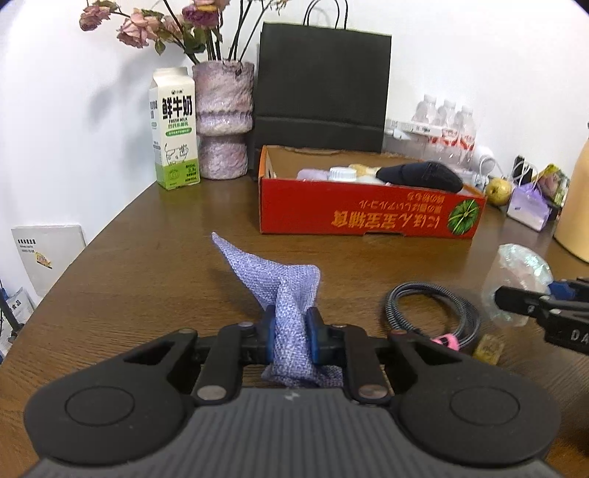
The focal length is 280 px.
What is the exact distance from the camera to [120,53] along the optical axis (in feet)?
1.46

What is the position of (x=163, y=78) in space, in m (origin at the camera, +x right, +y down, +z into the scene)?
(-0.232, -0.298, 0.383)

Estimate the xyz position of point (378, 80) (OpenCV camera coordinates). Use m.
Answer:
(0.163, -0.315, 0.439)

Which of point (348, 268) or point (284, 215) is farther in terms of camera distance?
point (284, 215)

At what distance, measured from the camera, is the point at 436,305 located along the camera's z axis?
23.0 cm

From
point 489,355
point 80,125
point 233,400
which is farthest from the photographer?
point 80,125

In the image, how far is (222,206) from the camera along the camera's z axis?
1.329 ft

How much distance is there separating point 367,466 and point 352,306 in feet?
0.65

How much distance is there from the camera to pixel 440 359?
0.07 metres

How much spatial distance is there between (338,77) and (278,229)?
0.34 meters

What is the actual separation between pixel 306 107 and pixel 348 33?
0.584 feet

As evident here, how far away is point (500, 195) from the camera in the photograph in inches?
19.85

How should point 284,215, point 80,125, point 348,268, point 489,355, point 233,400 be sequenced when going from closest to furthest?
point 233,400 → point 489,355 → point 348,268 → point 284,215 → point 80,125

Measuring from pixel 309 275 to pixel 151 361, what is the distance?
0.11 metres

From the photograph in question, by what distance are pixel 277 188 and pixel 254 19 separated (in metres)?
0.47

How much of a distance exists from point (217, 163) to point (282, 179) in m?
0.27

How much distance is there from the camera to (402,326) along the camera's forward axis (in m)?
0.19

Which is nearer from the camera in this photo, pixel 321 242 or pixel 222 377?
pixel 222 377

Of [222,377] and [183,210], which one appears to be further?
[183,210]

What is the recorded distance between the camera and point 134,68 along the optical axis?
18.63 inches

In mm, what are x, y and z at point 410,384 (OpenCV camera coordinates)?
(33, 40, 66)

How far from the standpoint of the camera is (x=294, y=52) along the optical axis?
41.8 cm

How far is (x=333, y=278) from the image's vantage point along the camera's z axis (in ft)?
0.87
